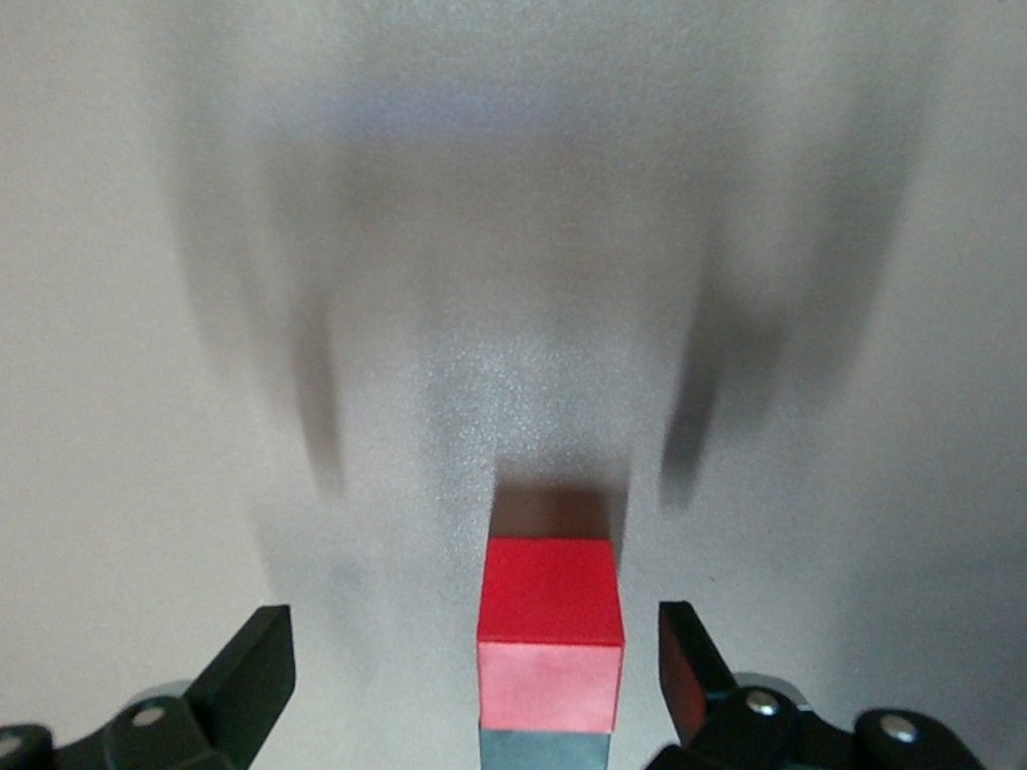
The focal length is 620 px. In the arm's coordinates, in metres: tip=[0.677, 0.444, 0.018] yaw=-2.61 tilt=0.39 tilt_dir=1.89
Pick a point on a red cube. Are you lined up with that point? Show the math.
Red cube: pixel (551, 632)
Spot straight below the gripper: (476, 613)
Error right in the picture ≈ 0.020 m
Error up in the picture ≈ 0.008 m, after correcting for the viewing angle (in raw pixels, the point is below the landing spot)
Picture right, in the arm's axes = (cos(yaw), sin(yaw)) = (cos(-2.61), sin(-2.61)) = (-0.862, -0.507)
Picture up, in the arm's axes = (-sin(yaw), cos(yaw)) = (0.507, -0.862)
Move = error right × picture right + error up × picture up = 0.020 × (-0.862, -0.507) + 0.008 × (0.507, -0.862) = (-0.013, -0.017) m
New position = tip + move = (0.677, 0.444) + (-0.013, -0.017) = (0.664, 0.427) m
Distance to move = √((-0.013)² + (-0.017)²) = 0.021 m
Lined up (within 0.02 m)? 0.021 ≥ 0.02, so no
